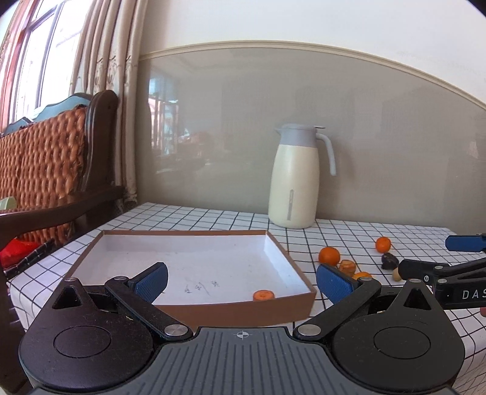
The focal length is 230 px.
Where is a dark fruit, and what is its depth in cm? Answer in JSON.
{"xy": [388, 259], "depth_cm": 37.2}
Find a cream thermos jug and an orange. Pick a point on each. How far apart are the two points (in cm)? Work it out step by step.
Cream thermos jug: pixel (294, 187), depth: about 56.0 cm
Orange: pixel (330, 255), depth: about 39.5 cm
Gap across the image: about 14.5 cm
Depth gap = 56.0 - 39.5 = 16.5 cm
Distance = sqrt(gap across the image^2 + depth gap^2) = sqrt(14.5^2 + 16.5^2) = 22.0 cm
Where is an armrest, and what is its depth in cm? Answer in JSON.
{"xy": [56, 213], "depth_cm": 41.0}
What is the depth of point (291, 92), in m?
0.627
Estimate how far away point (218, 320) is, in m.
0.239
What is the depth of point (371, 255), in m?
0.443
